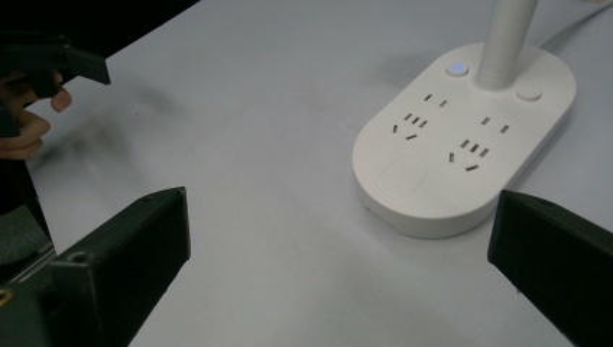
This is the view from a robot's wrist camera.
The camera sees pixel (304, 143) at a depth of 28 centimetres.
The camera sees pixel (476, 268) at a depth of 18 centimetres.
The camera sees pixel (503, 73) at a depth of 21 centimetres.
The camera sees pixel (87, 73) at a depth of 30 centimetres.
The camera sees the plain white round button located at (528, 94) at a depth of 21 centimetres.
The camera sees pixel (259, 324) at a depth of 20 centimetres.
